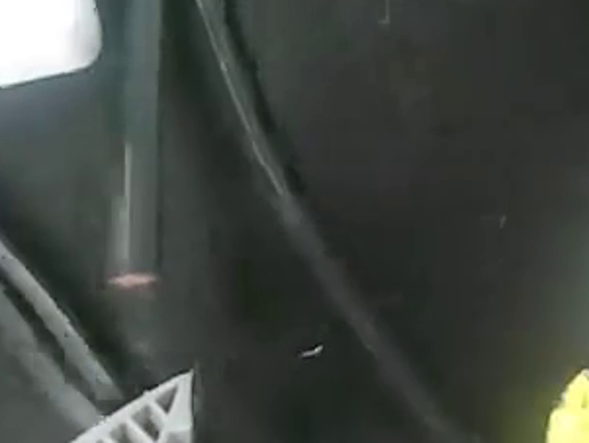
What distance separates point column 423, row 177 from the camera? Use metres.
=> Approximately 0.142 m.
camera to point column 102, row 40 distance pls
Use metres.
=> Approximately 0.139 m.
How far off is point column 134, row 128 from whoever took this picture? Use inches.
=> Approximately 5.5 in.
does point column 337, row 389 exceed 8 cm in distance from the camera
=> Yes.
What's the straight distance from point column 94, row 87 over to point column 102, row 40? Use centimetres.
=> Approximately 0.7 cm.
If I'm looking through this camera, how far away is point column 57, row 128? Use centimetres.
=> Approximately 14.1 cm.
